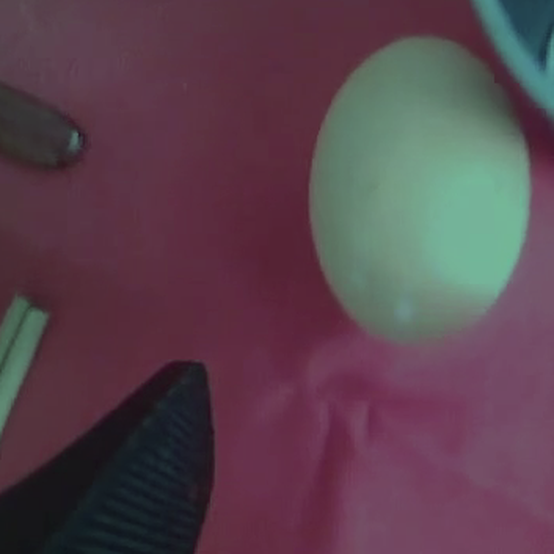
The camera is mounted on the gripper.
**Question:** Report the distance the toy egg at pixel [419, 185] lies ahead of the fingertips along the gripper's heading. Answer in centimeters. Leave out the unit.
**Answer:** 2.4

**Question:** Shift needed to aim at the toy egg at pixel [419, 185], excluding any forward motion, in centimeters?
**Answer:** right by 0.6 and up by 2.8

